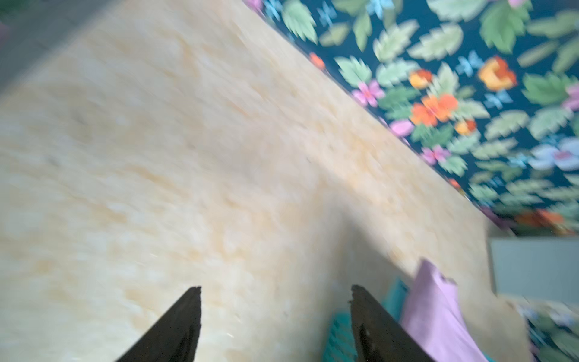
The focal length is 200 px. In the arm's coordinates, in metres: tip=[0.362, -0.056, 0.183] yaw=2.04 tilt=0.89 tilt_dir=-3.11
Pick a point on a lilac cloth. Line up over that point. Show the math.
Lilac cloth: at (438, 313)
Spot straight below the gripper: (216, 269)
Offset right in the picture ≈ 0.206 m
Offset up in the picture ≈ -0.040 m
Picture right, in the arm's axes = (cos(yaw), sin(yaw)) = (cos(2.04), sin(2.04)) = (-0.452, 0.892)
Picture up, in the arm's axes = (-sin(yaw), cos(yaw)) = (-0.892, -0.452)
Move = offset right × picture right + offset up × picture up = 0.206 × (-0.452, 0.892) + (-0.040) × (-0.892, -0.452) = (-0.057, 0.202) m
Target = tip + move = (0.362, -0.056) + (-0.057, 0.202) = (0.305, 0.146) m
Distance to move = √((-0.057)² + 0.202²) = 0.210 m
Lined up before the move (within 0.02 m)? 0.210 ≥ 0.02, so no
